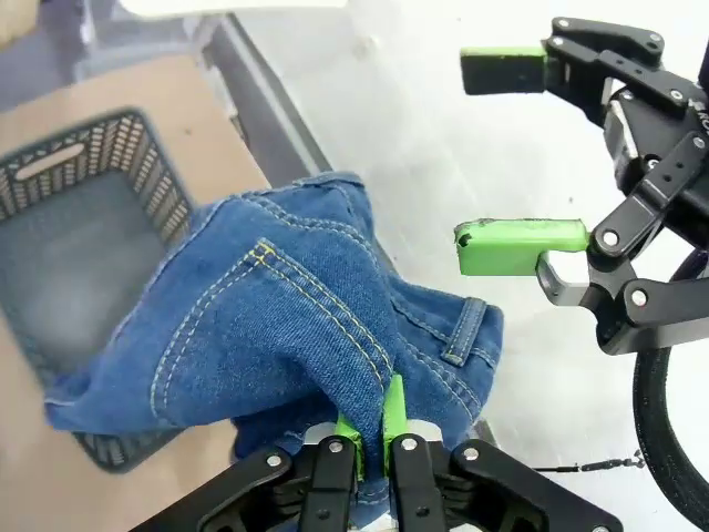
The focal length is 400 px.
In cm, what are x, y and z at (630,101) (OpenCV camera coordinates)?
(10.4, -6.2, 11.6)

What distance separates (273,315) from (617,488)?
7.491 ft

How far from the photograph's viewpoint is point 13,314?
0.953ft

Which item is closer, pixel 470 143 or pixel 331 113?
pixel 470 143

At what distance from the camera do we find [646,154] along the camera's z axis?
10.5cm

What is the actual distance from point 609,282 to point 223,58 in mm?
1978

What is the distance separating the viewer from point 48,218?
36.9 centimetres

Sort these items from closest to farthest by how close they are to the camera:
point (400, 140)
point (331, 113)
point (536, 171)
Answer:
point (536, 171)
point (400, 140)
point (331, 113)

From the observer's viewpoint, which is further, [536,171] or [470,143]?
[470,143]

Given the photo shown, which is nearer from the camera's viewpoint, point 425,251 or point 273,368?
point 273,368

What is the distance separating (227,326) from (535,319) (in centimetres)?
157.1

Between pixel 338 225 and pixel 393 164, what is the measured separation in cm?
147.8

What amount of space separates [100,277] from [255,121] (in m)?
1.468

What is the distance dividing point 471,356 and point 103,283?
1.335 ft

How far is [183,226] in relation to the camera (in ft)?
1.312

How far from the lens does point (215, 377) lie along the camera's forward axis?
0.133 meters

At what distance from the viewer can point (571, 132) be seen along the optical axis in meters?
1.105

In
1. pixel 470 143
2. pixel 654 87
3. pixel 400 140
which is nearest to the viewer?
pixel 654 87

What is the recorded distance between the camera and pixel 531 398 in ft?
5.485

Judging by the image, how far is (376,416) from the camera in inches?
4.56

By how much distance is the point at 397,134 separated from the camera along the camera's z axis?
1506 millimetres

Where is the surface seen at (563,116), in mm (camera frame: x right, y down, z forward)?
(666, -478, 1098)

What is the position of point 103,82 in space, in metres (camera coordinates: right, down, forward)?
(-0.352, -0.260, 0.445)
